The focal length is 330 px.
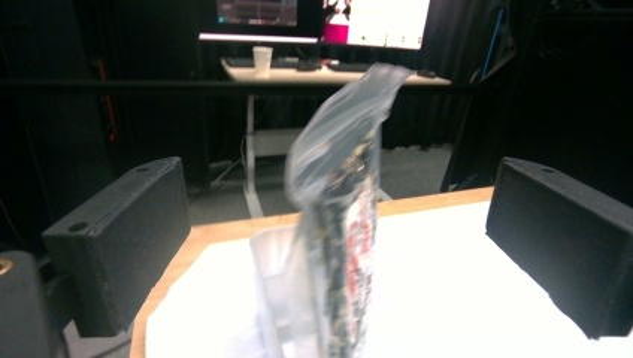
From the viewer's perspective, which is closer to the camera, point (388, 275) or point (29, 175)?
point (388, 275)

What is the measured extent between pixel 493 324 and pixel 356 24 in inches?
64.33

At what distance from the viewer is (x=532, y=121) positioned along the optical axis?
1.42 metres

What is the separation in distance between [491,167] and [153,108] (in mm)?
1723

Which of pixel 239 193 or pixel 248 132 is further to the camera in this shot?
pixel 239 193

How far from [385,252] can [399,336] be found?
0.14m

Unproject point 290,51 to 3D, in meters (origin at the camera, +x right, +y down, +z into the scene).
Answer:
(-0.135, -0.663, 1.674)

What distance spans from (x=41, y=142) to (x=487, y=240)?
1444 mm

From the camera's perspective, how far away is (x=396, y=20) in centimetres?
173.4

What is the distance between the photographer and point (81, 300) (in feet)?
0.20

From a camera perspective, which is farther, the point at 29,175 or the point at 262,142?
the point at 262,142

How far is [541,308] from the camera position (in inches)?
14.77

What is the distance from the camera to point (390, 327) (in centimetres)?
33.3

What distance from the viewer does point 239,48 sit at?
162.5 centimetres

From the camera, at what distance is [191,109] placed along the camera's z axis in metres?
1.58

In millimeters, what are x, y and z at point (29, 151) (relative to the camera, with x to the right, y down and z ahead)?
(-1040, -101, 1163)

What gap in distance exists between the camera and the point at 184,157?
5.653 ft

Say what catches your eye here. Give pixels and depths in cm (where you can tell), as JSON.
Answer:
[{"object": "paper cup", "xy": [263, 60], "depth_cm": 129.0}, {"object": "bag", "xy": [339, 224]}]
